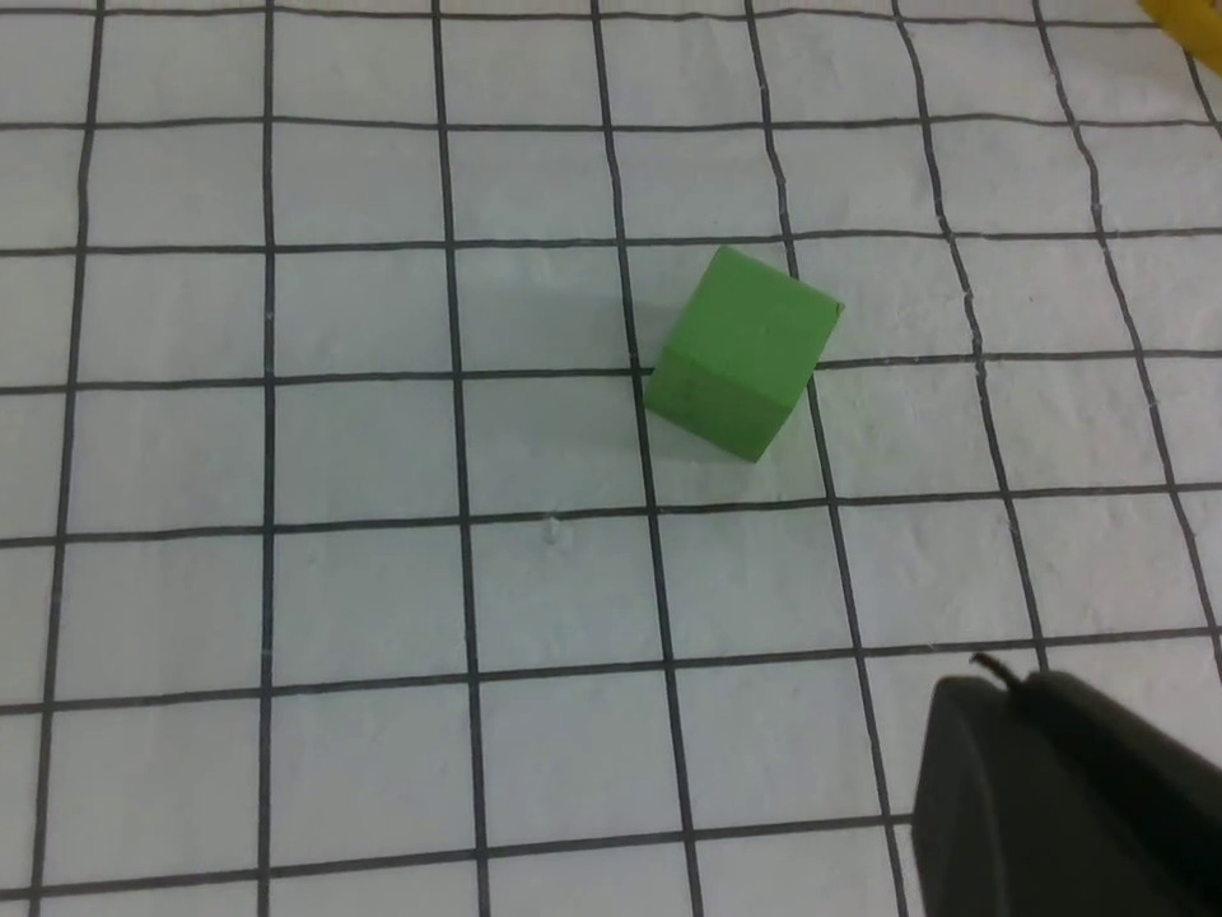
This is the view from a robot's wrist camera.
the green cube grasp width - 1.3 inches
